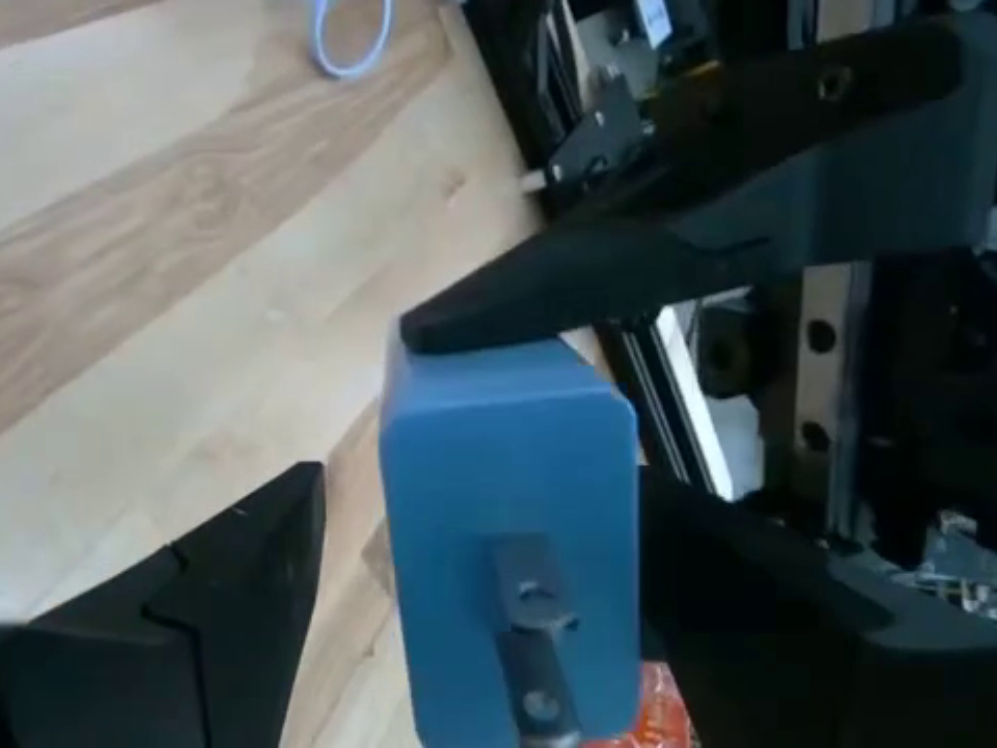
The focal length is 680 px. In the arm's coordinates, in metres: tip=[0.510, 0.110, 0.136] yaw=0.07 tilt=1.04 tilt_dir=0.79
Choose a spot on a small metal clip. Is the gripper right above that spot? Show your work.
Small metal clip: at (526, 611)
Spot straight below the gripper: (56, 515)
Error right in the picture: about -0.029 m, ignoring height (the point only appears right of the landing spot because of the viewpoint)
Error up in the picture: about -0.015 m
Picture right, in the arm's axes = (cos(yaw), sin(yaw)) = (cos(0.07), sin(0.07)) = (0.998, 0.070)
Picture up, in the arm's axes = (-sin(yaw), cos(yaw)) = (-0.070, 0.998)
Move = error right * picture right + error up * picture up = -0.029 * (0.998, 0.070) + (-0.015) * (-0.070, 0.998) = (-0.028, -0.017) m
New position = tip + move = (0.510, 0.110) + (-0.028, -0.017) = (0.482, 0.093) m
Distance to move = sqrt((-0.028)^2 + (-0.017)^2) = 0.033 m
Lined up (within 0.02 m)? 0.033 >= 0.02, so no
